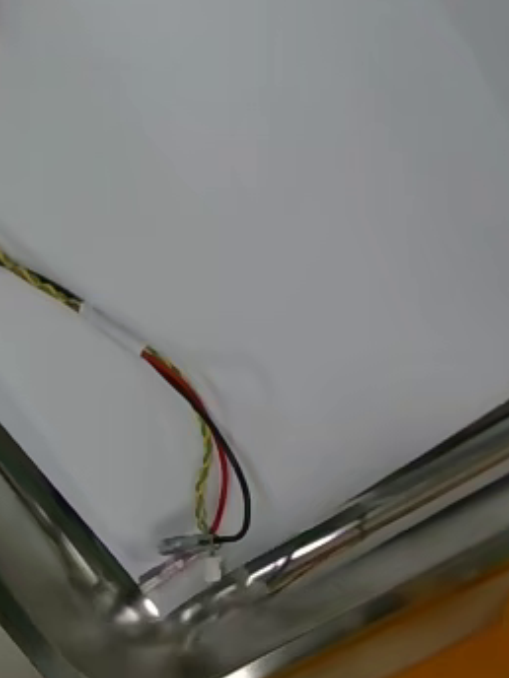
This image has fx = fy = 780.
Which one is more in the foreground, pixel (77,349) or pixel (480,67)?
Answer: Pixel (480,67)
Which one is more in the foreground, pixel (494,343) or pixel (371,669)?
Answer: Pixel (494,343)
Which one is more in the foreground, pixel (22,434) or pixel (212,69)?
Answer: Pixel (212,69)
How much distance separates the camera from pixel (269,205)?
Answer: About 229 mm
